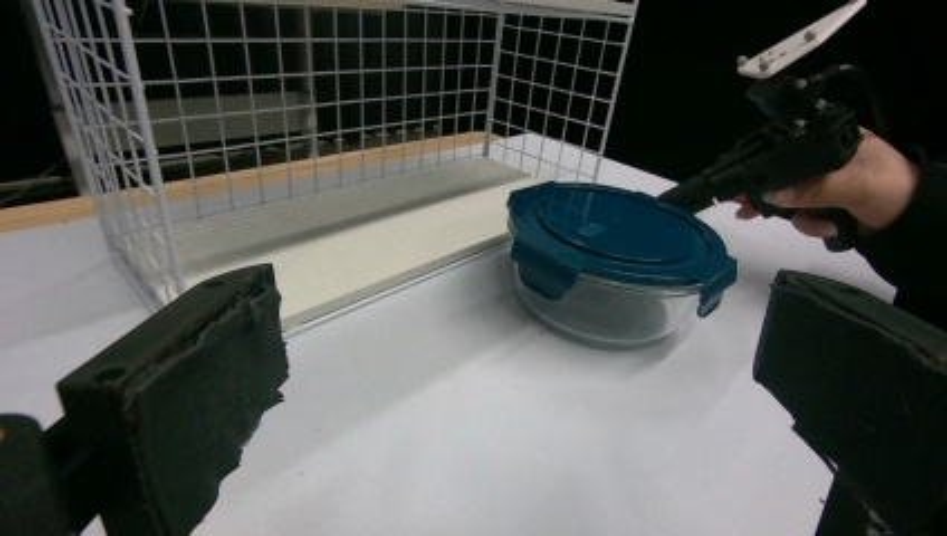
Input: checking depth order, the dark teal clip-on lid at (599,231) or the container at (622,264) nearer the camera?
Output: The container.
